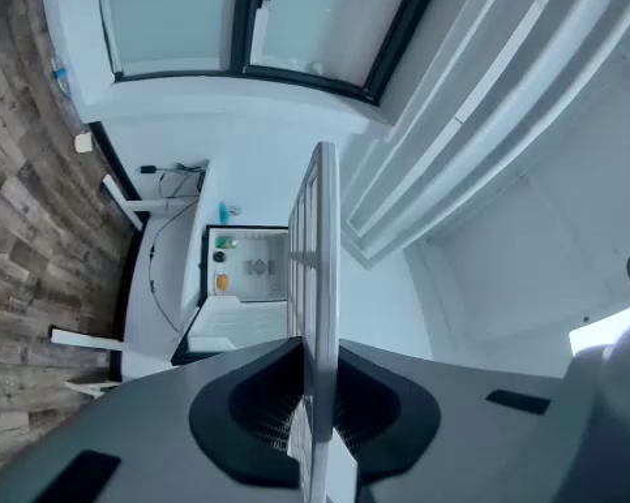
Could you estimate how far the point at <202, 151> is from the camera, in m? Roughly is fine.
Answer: 0.94 m.
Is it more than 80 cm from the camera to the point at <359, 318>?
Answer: Yes.
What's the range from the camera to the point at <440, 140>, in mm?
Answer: 863 mm.
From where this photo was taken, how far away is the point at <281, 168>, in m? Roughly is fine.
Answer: 1.19 m.
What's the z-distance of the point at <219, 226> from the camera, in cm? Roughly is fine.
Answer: 93 cm.
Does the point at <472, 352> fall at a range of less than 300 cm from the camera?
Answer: Yes.
